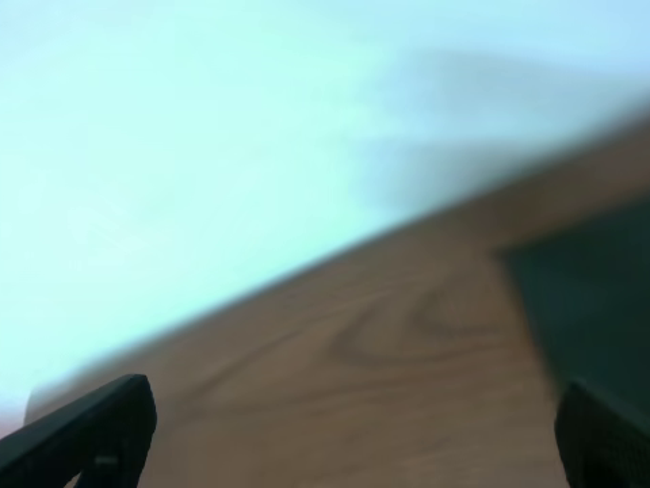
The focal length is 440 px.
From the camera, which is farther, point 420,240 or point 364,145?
point 420,240

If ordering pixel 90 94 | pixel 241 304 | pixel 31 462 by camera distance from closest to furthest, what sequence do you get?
pixel 31 462 → pixel 90 94 → pixel 241 304

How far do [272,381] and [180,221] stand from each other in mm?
192

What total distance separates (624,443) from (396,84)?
1.090 ft

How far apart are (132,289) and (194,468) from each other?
0.725ft

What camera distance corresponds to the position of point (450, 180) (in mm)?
436

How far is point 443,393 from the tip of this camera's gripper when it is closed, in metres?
0.30

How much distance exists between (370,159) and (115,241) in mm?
289

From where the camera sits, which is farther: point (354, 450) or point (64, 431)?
point (354, 450)

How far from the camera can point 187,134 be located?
391mm

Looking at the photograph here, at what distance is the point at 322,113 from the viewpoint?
0.38 metres

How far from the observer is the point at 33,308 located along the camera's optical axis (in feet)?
1.87

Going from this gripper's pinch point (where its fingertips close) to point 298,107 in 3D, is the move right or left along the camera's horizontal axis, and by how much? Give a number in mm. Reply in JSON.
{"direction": "left", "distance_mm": 27}

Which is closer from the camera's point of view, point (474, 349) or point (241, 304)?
point (474, 349)

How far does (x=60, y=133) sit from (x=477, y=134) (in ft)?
1.20

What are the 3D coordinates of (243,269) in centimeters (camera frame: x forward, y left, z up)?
(53.1, 9.7, -3.0)

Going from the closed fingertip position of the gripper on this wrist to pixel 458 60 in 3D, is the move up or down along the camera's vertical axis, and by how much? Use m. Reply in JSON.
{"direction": "up", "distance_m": 0.179}

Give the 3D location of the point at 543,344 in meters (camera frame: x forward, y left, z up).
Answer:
(0.340, -0.175, -0.081)

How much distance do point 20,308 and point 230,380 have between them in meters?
0.30

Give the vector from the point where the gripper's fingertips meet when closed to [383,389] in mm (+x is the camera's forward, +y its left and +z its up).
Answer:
(299, -49, -98)

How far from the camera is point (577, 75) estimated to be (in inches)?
13.80

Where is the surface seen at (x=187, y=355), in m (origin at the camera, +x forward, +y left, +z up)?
(0.538, 0.164, -0.134)

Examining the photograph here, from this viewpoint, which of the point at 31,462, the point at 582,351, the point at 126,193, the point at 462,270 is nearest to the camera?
the point at 31,462

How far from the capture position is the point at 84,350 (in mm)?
649

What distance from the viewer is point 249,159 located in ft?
1.35

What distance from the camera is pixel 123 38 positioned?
0.33m

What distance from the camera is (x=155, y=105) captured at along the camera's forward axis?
14.53 inches
